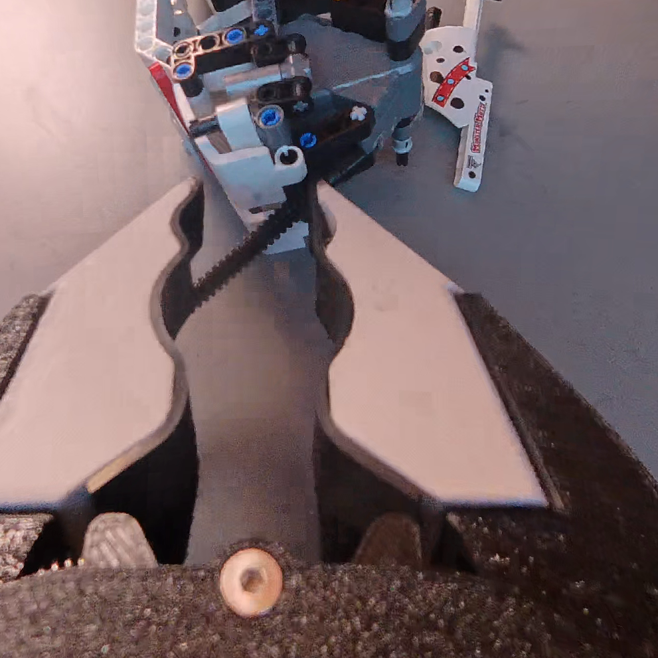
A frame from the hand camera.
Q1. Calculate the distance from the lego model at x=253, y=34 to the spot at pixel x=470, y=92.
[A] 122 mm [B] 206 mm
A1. [A]

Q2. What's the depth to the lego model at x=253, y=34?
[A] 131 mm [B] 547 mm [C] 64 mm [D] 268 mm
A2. [A]

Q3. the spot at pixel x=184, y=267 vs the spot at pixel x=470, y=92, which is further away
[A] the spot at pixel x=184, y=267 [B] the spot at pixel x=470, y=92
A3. [B]

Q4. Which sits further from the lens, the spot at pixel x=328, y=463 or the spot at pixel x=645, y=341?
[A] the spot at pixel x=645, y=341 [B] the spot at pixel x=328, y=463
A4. [A]

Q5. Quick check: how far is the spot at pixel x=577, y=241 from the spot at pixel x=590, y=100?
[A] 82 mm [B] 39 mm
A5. [A]

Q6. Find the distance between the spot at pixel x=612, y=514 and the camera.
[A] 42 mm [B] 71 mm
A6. [B]

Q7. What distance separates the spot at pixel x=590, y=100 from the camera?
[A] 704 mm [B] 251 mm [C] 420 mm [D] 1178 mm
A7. [B]

